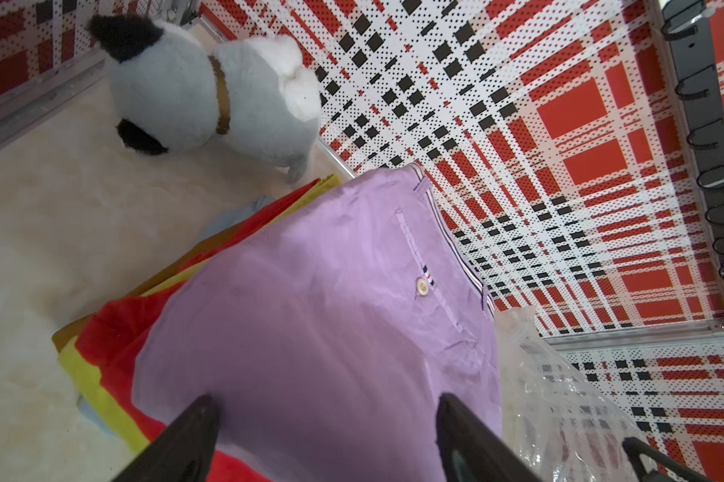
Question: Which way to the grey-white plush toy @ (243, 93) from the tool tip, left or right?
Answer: left

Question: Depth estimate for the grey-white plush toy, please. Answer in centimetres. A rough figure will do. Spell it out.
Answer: thirty-two centimetres

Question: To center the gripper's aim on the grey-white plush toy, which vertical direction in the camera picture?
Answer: up

